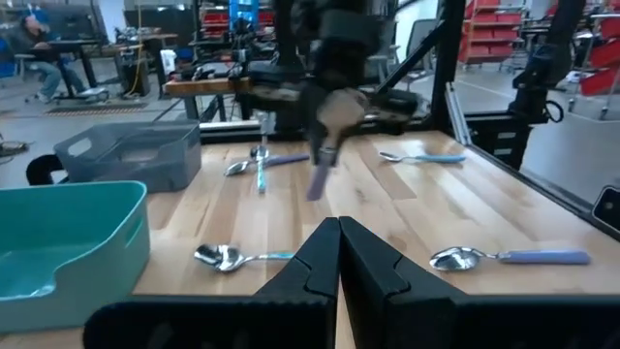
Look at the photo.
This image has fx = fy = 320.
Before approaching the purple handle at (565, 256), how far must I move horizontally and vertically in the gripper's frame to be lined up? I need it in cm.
right 26 / down 14
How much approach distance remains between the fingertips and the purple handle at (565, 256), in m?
0.19
